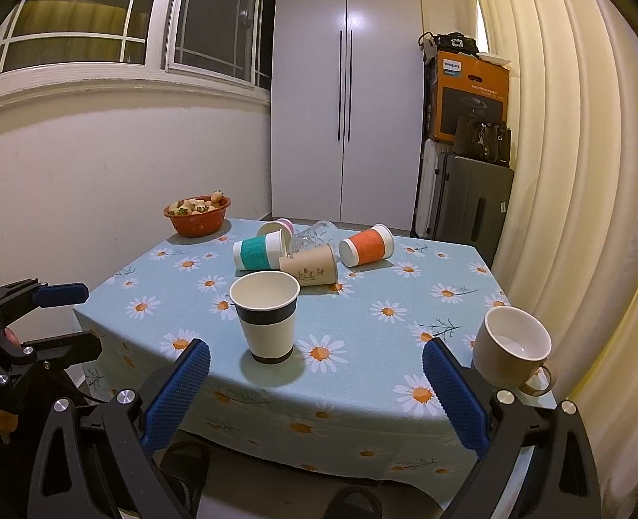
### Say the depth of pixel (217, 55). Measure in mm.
approx. 1003 millimetres

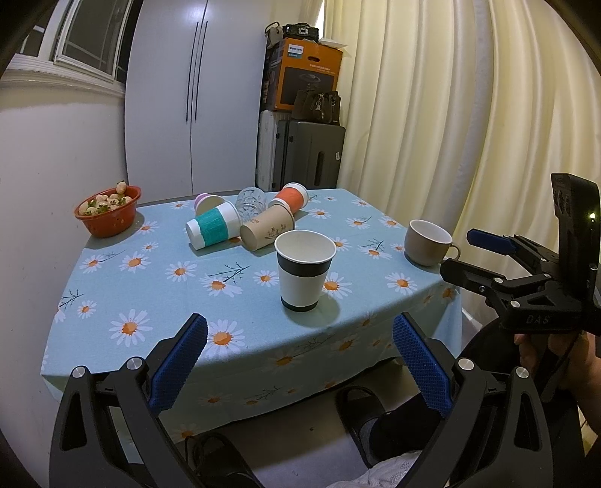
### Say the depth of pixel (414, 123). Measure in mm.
approx. 893 millimetres

